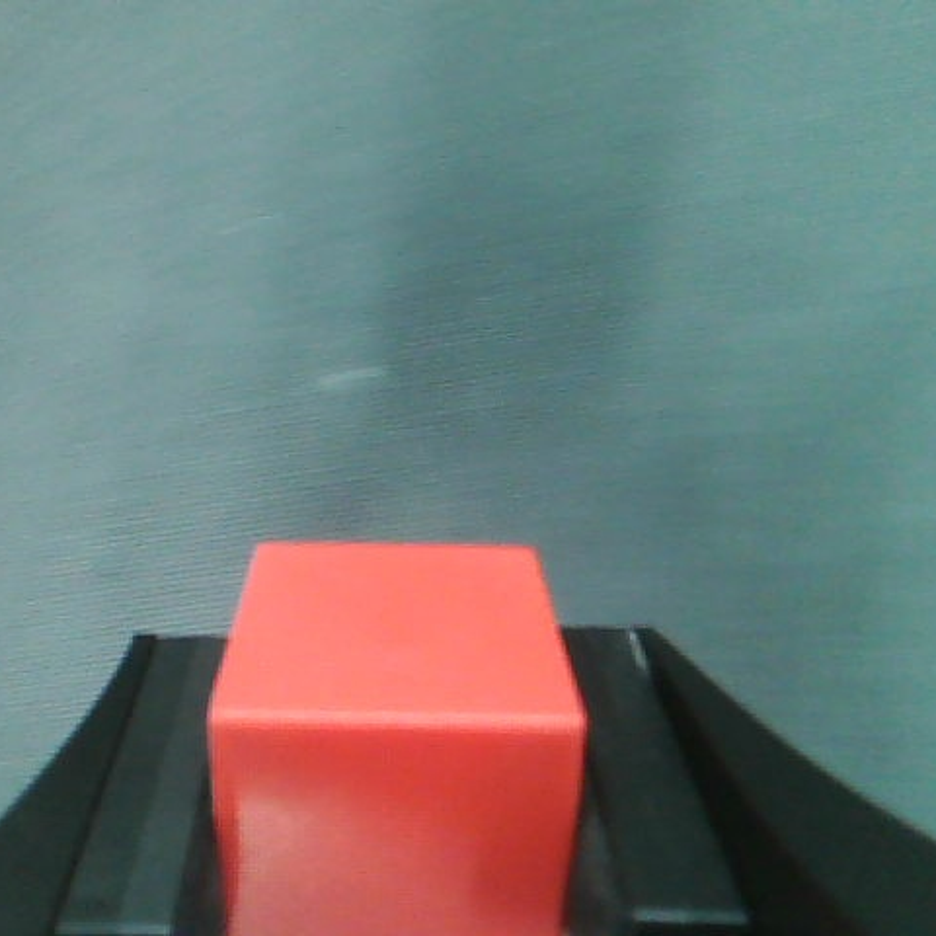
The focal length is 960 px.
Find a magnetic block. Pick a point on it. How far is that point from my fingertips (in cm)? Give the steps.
Where the fingertips would meet: pixel (382, 676), depth ≈ 12.0 cm
Magnetic block: pixel (396, 716), depth ≈ 8.3 cm
Forward = object depth − fingertip depth = 8.3 − 12.0 = -3.7 cm
Right of the fingertips ≈ 0.1 cm
Down from the fingertips ≈ -0.6 cm
Distance = √(forward² + right² + down²) = √((-3.7)² + 0.1² + (-0.6)²) = 3.7 cm
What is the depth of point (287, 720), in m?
0.083
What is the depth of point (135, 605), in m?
0.222
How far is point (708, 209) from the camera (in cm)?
21.1
